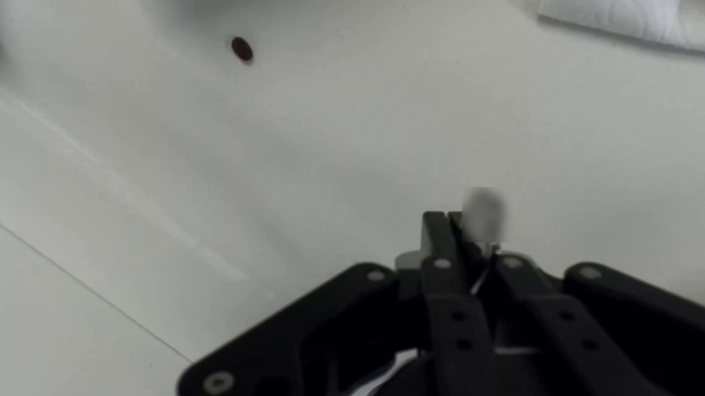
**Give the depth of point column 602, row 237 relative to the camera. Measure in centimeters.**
22.4

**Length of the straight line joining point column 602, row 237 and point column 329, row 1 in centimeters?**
16.8

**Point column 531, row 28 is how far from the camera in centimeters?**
19.6

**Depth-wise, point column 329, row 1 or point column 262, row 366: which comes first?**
point column 262, row 366

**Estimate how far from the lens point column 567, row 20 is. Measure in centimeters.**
18.9

